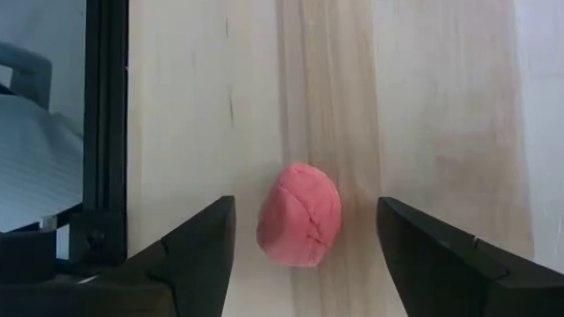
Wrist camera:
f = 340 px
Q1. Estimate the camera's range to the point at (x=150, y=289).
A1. 2.2 inches

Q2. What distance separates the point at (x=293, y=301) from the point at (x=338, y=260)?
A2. 0.8 inches

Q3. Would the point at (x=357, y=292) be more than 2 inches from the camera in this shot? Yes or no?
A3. yes

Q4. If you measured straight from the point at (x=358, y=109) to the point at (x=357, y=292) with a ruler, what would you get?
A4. 2.4 inches

